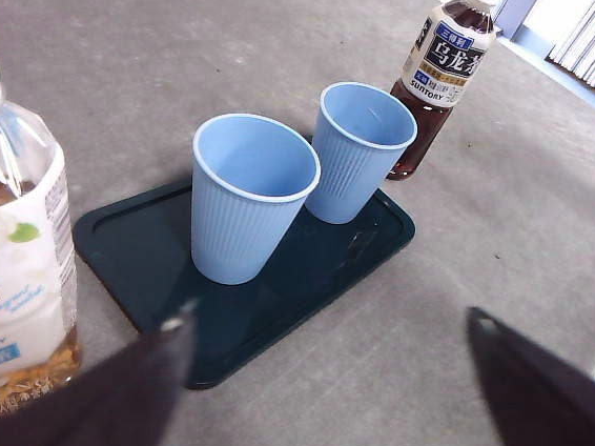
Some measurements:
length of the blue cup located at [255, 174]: 12.1 cm.
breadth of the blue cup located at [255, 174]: 7.4 cm.
